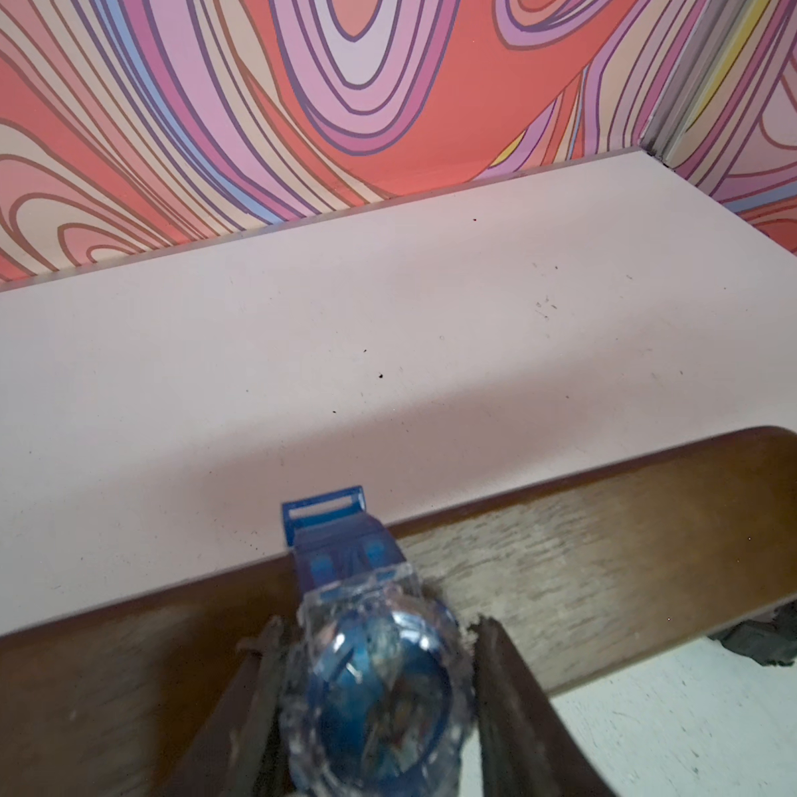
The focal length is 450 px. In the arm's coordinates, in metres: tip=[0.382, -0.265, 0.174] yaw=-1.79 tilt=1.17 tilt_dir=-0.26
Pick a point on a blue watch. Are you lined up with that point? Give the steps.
Blue watch: at (377, 696)
Where the gripper would land if lowered vertically: (377, 643)
Gap right in the image ≈ -0.001 m
Gap up in the image ≈ -0.010 m
Image right, in the arm's axes = (cos(yaw), sin(yaw)) = (cos(-1.79), sin(-1.79)) = (-0.217, -0.976)
Image up, in the arm's axes = (-sin(yaw), cos(yaw)) = (0.976, -0.217)
Move = gap right * image right + gap up * image up = -0.001 * (-0.217, -0.976) + (-0.010) * (0.976, -0.217) = (-0.010, 0.003) m
Target = tip + move = (0.382, -0.265) + (-0.010, 0.003) = (0.372, -0.262) m
Distance to move = sqrt((-0.010)^2 + 0.003^2) = 0.010 m
Lined up (within 0.02 m)? 0.010 < 0.02, so yes
